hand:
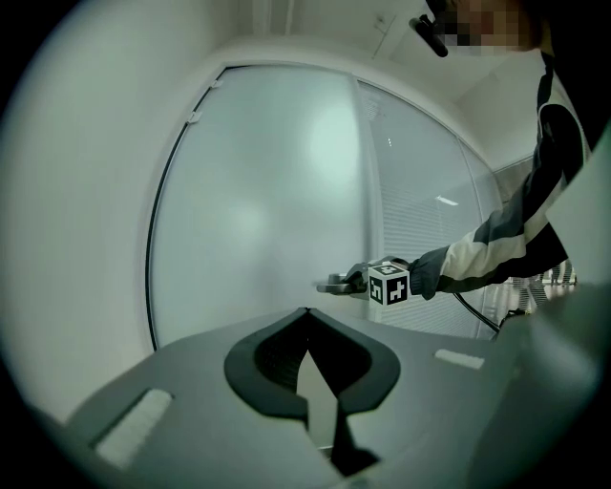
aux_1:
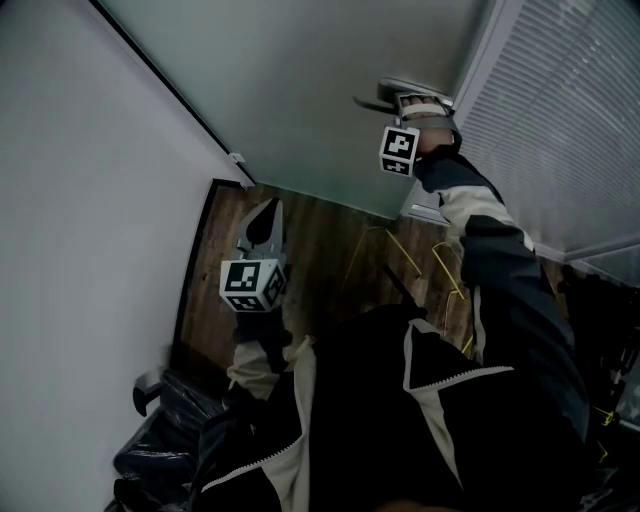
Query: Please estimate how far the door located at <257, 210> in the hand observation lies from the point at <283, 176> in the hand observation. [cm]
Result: It comes to 16.4 cm.
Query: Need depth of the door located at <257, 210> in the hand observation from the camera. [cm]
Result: Somewhere near 48.6 cm.
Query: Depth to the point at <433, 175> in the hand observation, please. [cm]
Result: Roughly 66.4 cm from the viewpoint.
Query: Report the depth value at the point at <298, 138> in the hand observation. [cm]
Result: I'd estimate 53.8 cm.
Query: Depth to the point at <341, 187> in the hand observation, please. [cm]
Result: It's roughly 54.4 cm from the lens.
